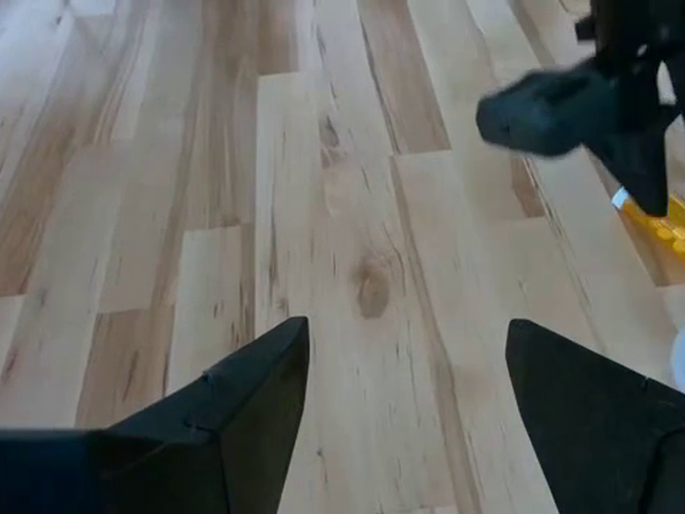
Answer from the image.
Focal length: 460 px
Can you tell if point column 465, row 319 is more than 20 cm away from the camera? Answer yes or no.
Yes
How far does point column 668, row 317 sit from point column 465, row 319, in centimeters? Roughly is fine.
They're about 11 cm apart.
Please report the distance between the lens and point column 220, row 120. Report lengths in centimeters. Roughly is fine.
I'd estimate 34 cm.
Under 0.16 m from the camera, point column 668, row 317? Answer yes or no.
No
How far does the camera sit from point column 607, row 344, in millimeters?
Estimated at 227 mm.
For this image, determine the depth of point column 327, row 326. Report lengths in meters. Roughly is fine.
I'd estimate 0.25 m.
